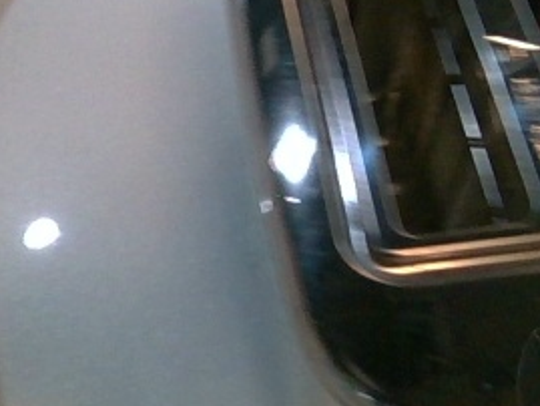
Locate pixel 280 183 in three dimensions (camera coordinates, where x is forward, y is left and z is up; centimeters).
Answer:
(22.6, -0.2, 0.5)

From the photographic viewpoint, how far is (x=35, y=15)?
0.502 meters

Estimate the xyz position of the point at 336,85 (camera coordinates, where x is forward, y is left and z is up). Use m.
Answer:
(0.242, -0.019, 0.035)

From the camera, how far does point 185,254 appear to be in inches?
16.57

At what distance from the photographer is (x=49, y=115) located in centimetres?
46.4

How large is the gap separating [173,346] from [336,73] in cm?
19.9

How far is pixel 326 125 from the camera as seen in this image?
0.234 meters

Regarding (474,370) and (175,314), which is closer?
(474,370)

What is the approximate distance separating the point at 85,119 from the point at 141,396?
0.170m

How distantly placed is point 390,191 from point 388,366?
1.92 inches

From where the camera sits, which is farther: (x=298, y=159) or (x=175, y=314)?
(x=175, y=314)

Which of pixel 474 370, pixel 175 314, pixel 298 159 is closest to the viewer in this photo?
pixel 474 370

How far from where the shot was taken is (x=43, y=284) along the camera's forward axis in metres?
0.410

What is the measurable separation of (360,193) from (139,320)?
0.209m

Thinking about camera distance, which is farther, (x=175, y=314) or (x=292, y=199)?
(x=175, y=314)

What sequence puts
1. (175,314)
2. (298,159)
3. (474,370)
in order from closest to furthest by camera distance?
1. (474,370)
2. (298,159)
3. (175,314)

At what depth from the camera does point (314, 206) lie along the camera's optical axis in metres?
0.222

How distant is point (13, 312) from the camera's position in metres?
0.402

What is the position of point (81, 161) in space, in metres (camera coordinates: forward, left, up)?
(0.448, 0.108, 0.024)

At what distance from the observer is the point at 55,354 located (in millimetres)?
392

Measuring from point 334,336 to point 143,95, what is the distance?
0.297m

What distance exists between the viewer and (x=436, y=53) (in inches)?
11.19

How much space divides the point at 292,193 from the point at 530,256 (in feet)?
0.201
